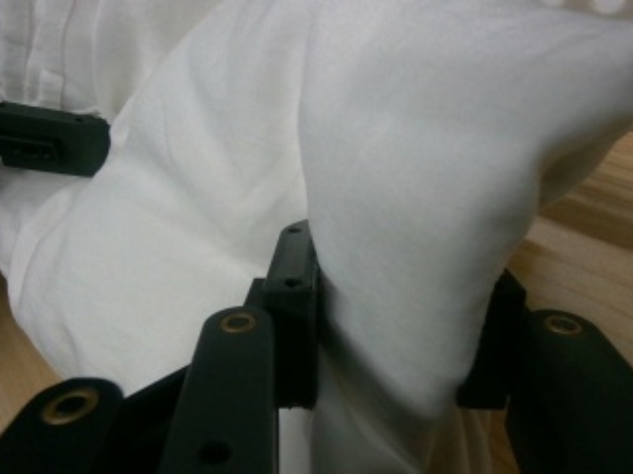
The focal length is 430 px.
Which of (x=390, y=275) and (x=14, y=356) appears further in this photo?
(x=14, y=356)

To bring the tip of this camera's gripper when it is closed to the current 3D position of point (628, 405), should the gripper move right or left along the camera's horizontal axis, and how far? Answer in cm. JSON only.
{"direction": "right", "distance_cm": 2.6}

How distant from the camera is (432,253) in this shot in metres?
0.066

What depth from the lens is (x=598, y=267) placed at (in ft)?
0.436

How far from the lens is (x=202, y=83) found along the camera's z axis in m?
0.122

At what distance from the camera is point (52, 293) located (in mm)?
143

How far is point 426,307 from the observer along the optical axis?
7.0cm

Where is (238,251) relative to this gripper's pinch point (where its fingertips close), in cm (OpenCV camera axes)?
(-3.3, -0.3, 0.3)

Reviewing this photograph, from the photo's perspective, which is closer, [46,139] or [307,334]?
[307,334]

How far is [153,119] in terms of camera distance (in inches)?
5.43

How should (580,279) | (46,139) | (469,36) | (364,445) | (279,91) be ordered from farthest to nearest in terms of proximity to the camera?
(46,139), (580,279), (279,91), (364,445), (469,36)

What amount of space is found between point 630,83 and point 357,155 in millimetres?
39

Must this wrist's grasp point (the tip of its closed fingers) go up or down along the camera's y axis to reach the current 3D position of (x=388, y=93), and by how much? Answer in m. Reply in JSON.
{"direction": "up", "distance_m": 0.030}

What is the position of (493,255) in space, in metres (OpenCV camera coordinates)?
(0.027, 0.003, 0.064)

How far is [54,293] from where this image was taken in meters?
0.142

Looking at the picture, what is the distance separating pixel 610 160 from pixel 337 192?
0.400 ft

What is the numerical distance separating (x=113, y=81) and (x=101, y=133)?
20mm

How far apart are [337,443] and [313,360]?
0.018m

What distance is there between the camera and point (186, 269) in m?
0.118

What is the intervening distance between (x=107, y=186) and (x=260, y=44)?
8.3 centimetres

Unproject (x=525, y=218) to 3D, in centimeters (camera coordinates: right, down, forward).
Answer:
(3.0, -0.3, 6.1)

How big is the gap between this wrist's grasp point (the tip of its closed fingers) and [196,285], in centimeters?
4.5

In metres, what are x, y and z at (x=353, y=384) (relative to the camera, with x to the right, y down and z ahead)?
(0.007, 0.028, 0.082)

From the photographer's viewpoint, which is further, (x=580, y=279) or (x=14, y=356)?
(x=14, y=356)

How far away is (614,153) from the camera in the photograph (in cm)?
14.7

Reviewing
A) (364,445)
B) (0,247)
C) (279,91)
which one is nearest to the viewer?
(364,445)

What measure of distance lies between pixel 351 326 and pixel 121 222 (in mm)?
91
